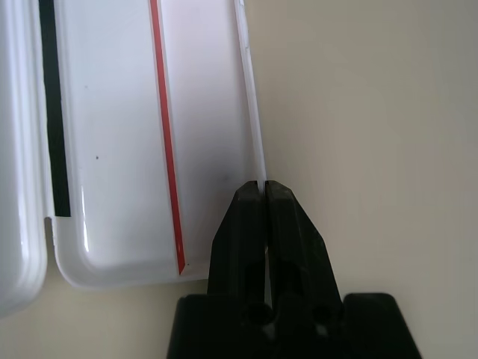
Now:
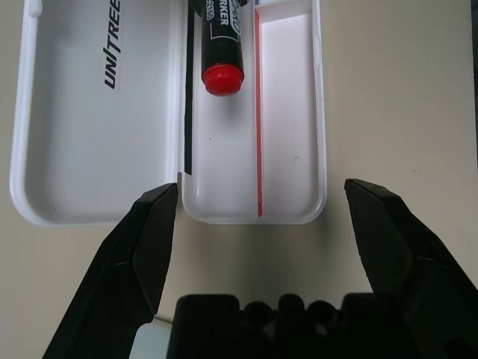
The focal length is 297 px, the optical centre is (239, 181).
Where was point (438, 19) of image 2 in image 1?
out of view
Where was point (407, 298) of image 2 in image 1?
on the gripper
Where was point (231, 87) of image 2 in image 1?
moved
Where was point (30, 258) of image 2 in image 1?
out of view
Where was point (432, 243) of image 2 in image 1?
on the gripper
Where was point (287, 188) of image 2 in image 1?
hidden
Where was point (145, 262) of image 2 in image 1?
on the gripper
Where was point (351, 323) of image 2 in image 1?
on the gripper
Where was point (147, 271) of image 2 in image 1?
on the gripper
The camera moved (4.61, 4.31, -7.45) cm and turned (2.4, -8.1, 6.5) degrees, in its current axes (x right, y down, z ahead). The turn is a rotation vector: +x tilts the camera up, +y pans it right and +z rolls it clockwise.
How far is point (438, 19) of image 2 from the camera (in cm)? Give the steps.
Match in image 1: out of view, so can't triangulate
Estimated depth ≈ 17.0 cm
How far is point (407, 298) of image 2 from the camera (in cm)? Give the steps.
Match in image 1: it moves with the camera, so can't triangulate
Estimated depth ≈ 7.9 cm
